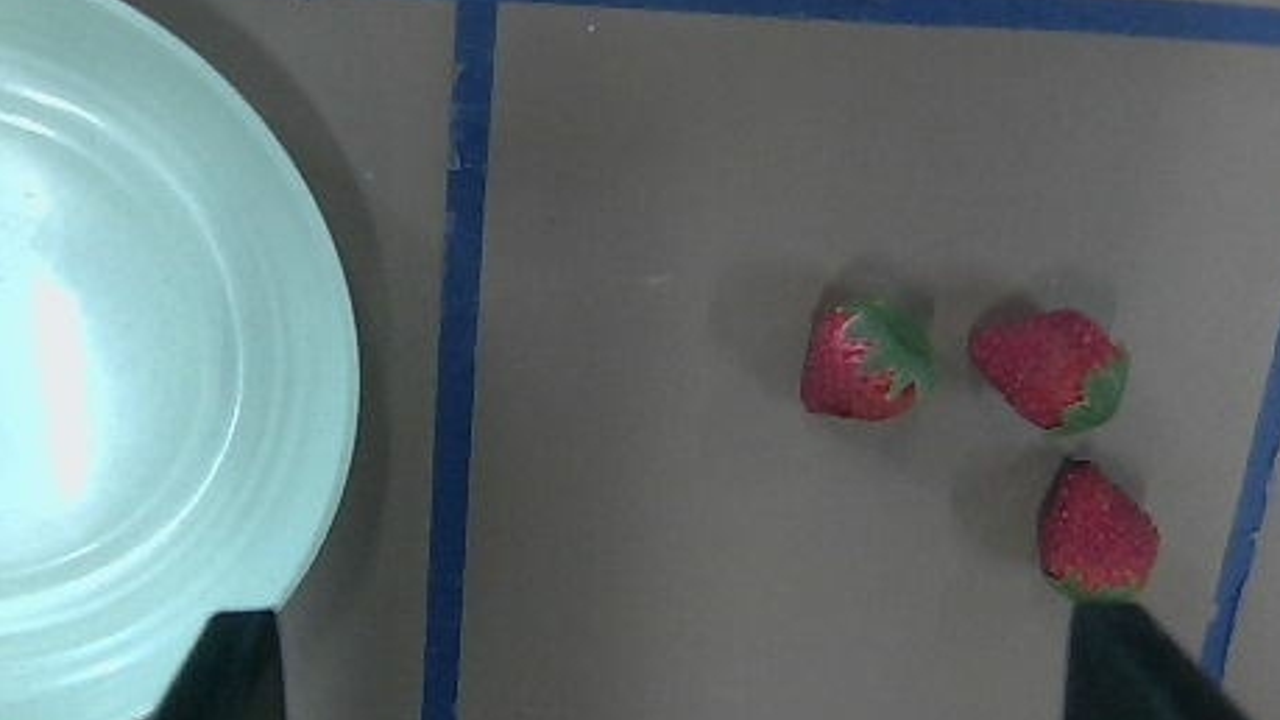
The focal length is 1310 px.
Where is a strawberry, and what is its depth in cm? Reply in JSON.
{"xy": [1052, 364], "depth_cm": 33.3}
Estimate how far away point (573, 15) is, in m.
0.316
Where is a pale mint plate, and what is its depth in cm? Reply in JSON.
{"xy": [12, 339], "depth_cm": 31.3}
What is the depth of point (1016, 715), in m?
0.396
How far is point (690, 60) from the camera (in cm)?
32.3
